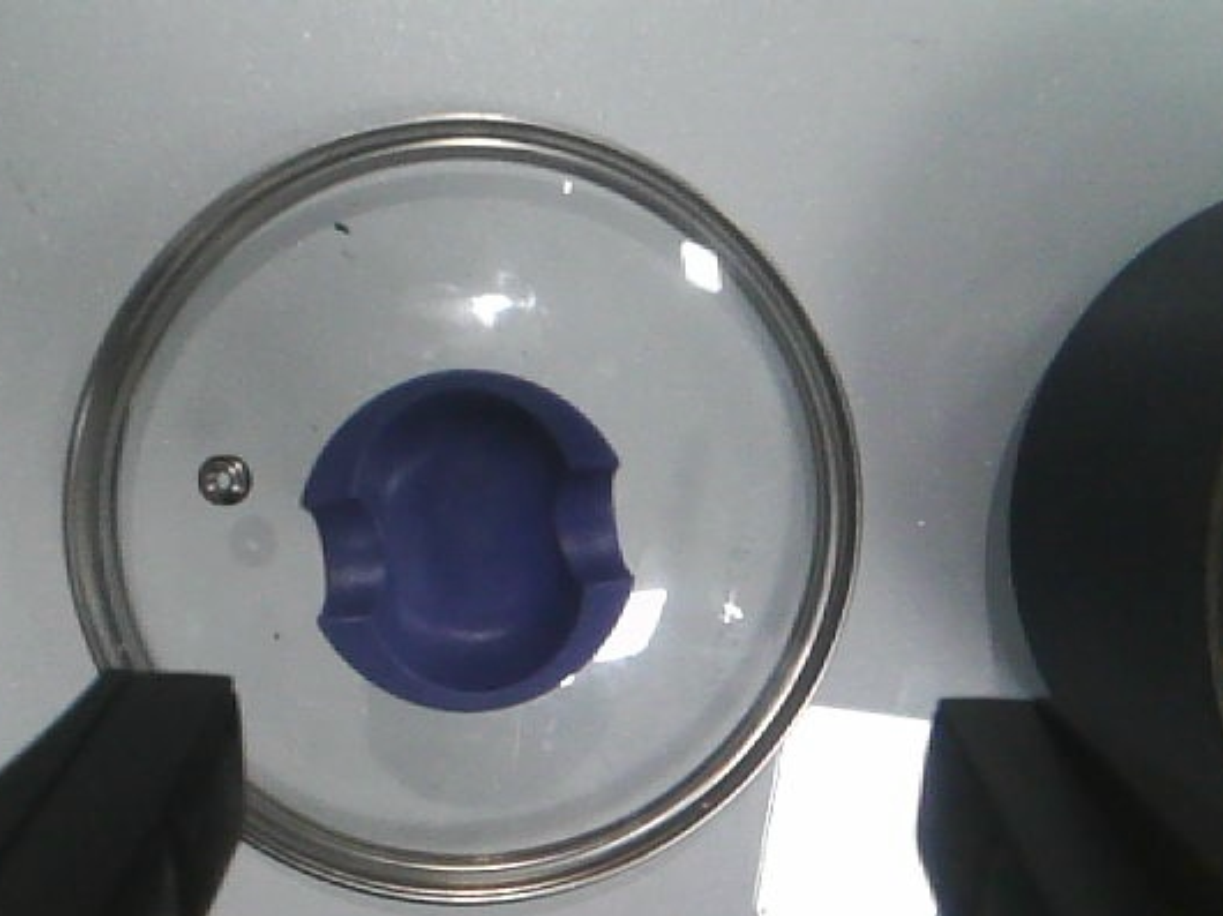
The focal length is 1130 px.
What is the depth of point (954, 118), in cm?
26.4
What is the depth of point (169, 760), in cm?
9.0
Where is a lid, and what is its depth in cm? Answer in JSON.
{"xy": [462, 451], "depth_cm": 21.0}
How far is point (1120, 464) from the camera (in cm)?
21.5
